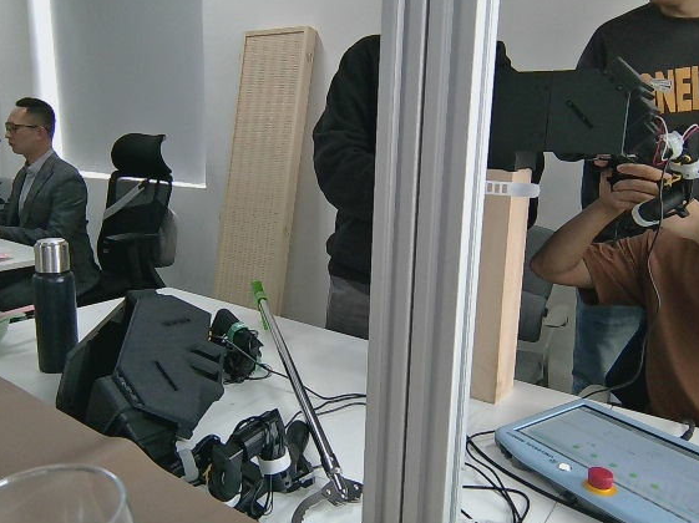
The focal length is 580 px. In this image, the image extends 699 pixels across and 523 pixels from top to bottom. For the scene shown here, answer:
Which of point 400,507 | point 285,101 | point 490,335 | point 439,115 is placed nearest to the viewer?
point 439,115

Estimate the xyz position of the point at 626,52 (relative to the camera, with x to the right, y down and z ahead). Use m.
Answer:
(0.581, -0.439, 1.216)

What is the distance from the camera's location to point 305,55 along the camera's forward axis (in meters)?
2.597

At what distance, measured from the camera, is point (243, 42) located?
9.157 feet

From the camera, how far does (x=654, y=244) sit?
4.051 ft

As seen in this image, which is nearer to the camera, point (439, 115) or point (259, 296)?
point (439, 115)

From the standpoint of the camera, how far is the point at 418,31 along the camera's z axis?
33.1 centimetres

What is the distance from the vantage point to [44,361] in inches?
41.46

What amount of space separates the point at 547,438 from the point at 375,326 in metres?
0.573

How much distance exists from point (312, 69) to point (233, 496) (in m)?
2.312

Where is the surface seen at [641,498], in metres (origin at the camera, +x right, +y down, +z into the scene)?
(0.348, 0.284, 0.700)

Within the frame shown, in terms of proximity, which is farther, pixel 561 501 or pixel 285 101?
pixel 285 101

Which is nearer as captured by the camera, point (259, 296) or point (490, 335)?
point (490, 335)

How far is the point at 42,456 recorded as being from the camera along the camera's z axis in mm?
610

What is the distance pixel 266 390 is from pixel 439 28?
2.659 ft

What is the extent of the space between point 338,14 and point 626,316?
1854 mm

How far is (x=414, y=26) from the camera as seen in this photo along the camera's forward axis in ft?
1.090

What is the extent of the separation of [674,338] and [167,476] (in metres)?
1.041

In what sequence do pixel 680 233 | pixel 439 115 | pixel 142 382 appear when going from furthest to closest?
pixel 680 233
pixel 142 382
pixel 439 115

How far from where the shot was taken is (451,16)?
320 mm

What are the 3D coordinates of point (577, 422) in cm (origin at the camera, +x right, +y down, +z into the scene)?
(34.6, 24.5, 88.9)

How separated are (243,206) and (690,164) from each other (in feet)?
7.119

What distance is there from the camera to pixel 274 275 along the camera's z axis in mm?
2746
